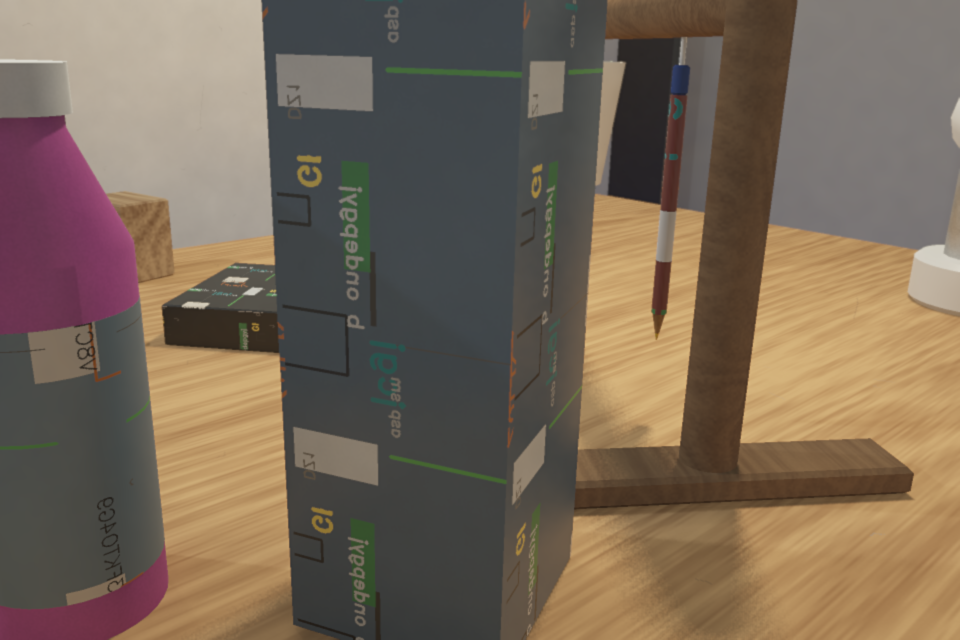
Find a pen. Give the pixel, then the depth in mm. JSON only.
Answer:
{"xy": [669, 194], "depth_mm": 370}

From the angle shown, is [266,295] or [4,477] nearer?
[4,477]

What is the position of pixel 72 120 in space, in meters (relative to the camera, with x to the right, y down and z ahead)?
(-0.386, -0.189, 0.802)

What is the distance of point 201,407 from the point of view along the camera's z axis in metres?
0.40

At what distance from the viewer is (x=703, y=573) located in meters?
0.28

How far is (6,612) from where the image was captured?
237 millimetres

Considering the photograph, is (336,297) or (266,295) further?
(266,295)

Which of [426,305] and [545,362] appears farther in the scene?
[545,362]

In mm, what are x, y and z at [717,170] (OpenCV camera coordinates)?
(84, -53, 299)

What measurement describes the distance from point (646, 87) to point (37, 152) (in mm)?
2876

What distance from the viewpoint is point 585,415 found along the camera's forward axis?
1.332 feet

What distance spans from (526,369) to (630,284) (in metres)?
0.44

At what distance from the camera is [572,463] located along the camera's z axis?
10.81 inches

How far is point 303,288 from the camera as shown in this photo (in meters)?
0.22

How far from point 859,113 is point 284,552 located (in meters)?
2.74

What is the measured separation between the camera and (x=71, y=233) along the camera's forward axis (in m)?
0.22

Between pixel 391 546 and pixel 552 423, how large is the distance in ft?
0.19

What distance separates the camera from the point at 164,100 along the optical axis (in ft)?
2.81
